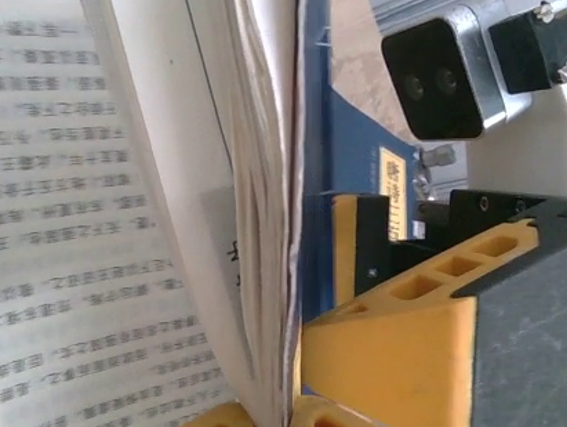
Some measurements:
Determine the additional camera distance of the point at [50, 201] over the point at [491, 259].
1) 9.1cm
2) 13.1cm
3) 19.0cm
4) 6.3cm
4
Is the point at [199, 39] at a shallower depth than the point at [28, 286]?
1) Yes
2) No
1
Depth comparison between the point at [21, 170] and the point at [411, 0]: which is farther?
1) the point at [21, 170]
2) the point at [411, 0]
2
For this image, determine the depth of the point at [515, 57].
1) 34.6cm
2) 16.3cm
2
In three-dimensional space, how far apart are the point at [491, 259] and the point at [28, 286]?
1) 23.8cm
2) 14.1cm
2
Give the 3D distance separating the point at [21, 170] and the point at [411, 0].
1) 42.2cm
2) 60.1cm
1
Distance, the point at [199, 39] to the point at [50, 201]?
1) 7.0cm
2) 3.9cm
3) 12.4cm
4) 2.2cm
3
